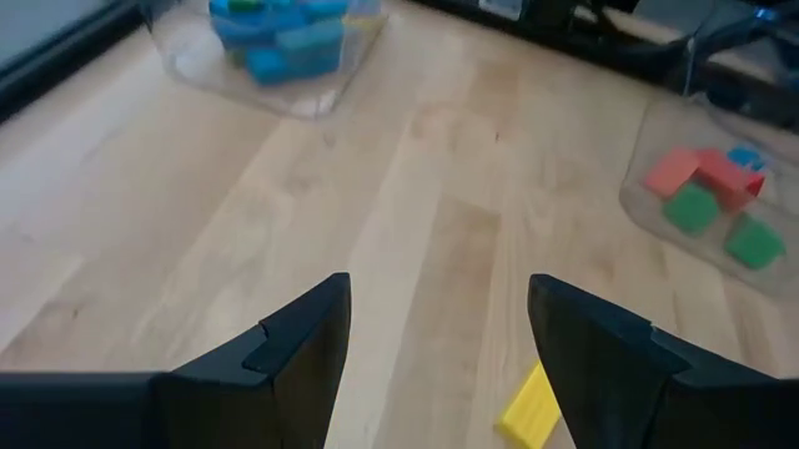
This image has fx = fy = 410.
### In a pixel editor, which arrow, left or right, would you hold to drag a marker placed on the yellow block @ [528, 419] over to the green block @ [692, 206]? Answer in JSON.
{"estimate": "right"}

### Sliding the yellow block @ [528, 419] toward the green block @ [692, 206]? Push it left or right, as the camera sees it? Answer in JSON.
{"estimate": "right"}

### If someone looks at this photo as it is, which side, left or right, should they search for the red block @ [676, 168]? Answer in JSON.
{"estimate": "right"}

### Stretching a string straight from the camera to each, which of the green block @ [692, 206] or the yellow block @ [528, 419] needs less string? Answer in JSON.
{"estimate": "the yellow block"}

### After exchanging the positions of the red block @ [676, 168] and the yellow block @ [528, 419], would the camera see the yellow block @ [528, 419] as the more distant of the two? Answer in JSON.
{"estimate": "yes"}

